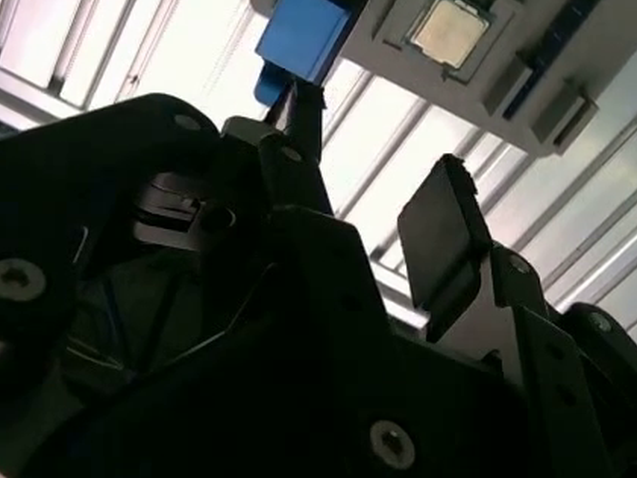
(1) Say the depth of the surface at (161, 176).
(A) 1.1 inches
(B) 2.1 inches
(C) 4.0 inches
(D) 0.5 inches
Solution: C
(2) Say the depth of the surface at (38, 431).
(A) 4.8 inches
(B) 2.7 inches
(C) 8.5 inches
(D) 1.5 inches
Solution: B
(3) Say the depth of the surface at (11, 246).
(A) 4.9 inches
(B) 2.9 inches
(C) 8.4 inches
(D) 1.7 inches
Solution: B
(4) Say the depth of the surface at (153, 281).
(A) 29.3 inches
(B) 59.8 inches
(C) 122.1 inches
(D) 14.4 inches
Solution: B
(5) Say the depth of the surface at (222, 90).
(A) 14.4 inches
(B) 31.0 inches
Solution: A
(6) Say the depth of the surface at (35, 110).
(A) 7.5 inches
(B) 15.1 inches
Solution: B
